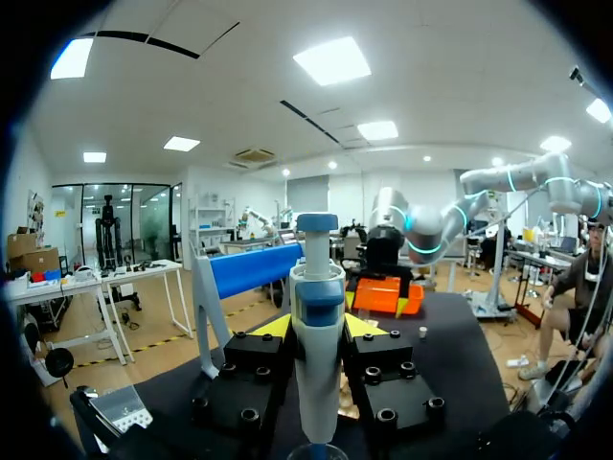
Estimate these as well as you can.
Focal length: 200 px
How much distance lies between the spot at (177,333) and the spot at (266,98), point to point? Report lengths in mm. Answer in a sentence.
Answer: In the real scene, the spot at (177,333) and the spot at (266,98) are separated by 2849 millimeters, point to point.
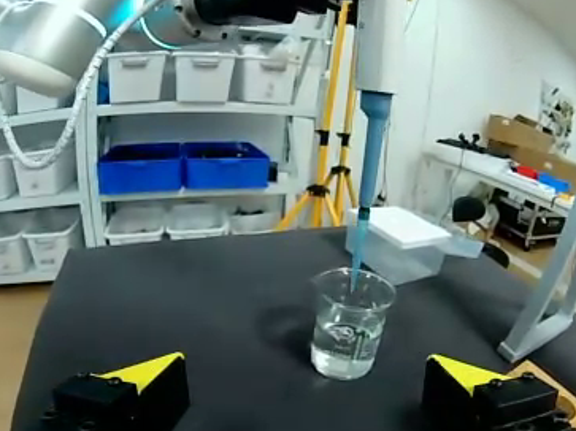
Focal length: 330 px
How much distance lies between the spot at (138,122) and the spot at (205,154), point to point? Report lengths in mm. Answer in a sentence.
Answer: In the real scene, the spot at (138,122) and the spot at (205,154) are separated by 493 millimeters, point to point.
